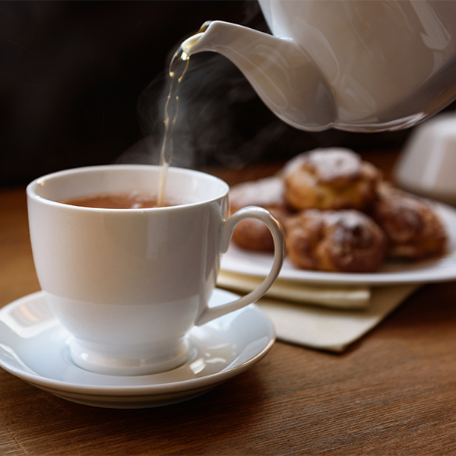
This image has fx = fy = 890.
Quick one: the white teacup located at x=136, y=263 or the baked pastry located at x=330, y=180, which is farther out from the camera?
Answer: the baked pastry
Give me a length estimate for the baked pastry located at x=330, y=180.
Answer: 6.5 cm
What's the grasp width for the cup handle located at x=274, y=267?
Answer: 2.8 cm
